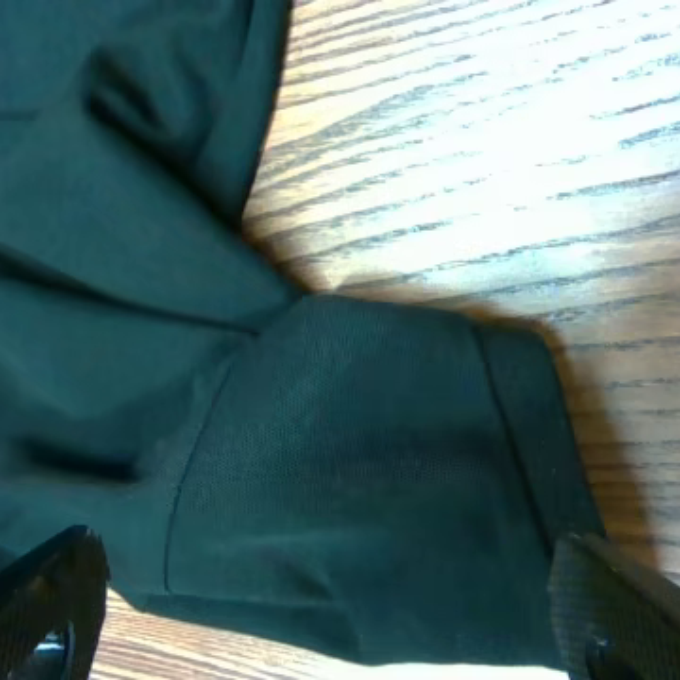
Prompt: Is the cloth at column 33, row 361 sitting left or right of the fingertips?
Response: Left, that's it.

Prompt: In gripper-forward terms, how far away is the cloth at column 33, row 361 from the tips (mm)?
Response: 130 mm ahead.

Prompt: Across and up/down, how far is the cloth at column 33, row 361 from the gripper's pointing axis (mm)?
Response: Shift 110 mm to the left and 31 mm down.

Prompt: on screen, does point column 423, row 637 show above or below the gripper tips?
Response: Point column 423, row 637 appears below the gripper tips in the 2D image.

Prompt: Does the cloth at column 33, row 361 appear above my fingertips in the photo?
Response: Yes.

